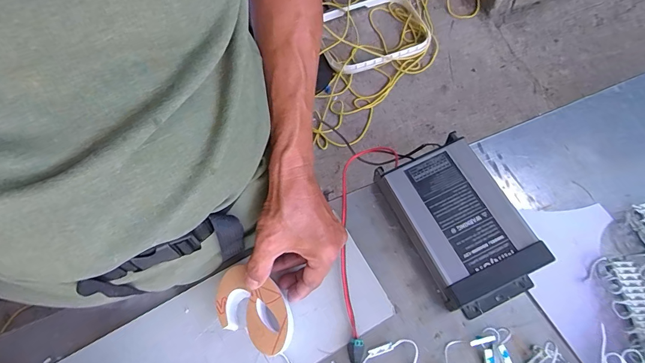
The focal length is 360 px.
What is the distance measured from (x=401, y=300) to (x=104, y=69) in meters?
0.351

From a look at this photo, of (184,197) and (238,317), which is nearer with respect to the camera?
(184,197)

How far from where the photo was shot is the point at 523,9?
5.067 feet

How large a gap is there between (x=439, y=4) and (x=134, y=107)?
1664 millimetres

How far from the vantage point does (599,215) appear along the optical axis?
43.3 centimetres

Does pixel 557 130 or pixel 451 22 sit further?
pixel 451 22

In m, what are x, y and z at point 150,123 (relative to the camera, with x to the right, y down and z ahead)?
(-0.106, -0.036, 0.224)

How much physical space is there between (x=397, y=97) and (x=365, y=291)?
3.745 ft

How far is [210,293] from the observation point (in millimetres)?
414

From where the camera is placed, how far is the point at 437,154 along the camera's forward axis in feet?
1.409

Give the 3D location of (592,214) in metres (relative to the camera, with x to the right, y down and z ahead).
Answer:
(0.321, 0.039, 0.434)

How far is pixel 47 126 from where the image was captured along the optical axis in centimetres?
21.2

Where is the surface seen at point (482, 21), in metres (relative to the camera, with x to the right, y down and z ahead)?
(0.681, -0.683, 1.555)

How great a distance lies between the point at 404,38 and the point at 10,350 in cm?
153.0

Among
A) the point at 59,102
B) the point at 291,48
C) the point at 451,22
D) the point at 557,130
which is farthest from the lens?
the point at 451,22

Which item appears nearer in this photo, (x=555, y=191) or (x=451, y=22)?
(x=555, y=191)

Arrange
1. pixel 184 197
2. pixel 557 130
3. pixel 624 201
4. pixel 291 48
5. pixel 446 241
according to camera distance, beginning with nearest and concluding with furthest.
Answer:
pixel 184 197
pixel 291 48
pixel 446 241
pixel 624 201
pixel 557 130

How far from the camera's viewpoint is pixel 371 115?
4.590 ft

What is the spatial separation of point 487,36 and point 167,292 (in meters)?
1.586

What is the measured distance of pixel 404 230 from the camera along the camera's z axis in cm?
43.6

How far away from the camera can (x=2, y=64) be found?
0.546 ft

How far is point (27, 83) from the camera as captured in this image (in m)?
0.199

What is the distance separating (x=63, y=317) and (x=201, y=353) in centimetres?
17.2
